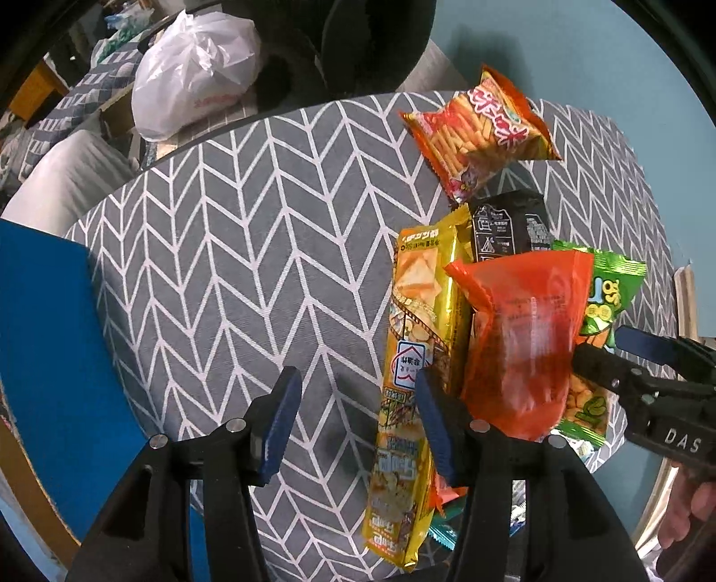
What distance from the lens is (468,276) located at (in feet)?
0.357

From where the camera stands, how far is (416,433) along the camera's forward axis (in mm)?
122

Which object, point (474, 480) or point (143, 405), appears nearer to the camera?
point (474, 480)

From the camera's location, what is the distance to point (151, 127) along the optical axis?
0.292 meters

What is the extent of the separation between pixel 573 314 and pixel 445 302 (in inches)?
2.79

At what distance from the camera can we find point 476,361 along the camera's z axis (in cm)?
10.8

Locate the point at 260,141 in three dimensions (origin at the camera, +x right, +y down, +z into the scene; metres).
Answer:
(-0.068, -0.112, 0.161)

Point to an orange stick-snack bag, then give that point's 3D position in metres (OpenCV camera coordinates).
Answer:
(479,134), at (0.068, -0.093, 0.121)

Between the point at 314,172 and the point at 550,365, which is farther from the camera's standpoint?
the point at 314,172

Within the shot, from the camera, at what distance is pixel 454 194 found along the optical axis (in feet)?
0.501

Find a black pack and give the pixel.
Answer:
(510,223)

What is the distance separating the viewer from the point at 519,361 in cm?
10.5

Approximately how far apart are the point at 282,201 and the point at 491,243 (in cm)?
12.7

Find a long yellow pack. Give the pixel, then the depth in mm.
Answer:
[413, 358], 128 mm

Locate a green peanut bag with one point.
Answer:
[601,295]

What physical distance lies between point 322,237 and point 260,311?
58mm

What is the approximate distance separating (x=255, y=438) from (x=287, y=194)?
0.142 metres

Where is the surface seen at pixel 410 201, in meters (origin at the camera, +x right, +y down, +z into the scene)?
(0.034, -0.063, 0.164)

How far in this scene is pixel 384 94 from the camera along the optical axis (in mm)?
167

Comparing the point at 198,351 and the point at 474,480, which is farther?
the point at 198,351

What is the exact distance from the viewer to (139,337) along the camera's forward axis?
0.150 m
